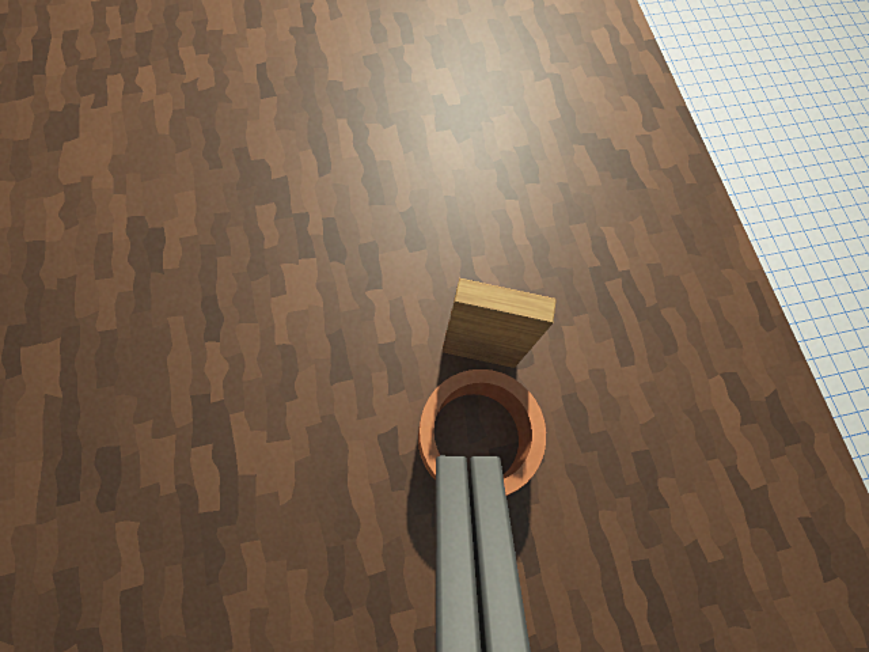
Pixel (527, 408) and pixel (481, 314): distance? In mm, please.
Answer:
94
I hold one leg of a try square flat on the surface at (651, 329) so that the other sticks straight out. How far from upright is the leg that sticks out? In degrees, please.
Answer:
0
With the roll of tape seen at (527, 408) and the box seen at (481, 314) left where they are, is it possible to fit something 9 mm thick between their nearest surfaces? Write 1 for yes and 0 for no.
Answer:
1
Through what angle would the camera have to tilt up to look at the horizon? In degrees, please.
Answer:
71
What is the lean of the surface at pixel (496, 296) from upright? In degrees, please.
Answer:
90
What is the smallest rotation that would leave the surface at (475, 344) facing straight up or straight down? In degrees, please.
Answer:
90
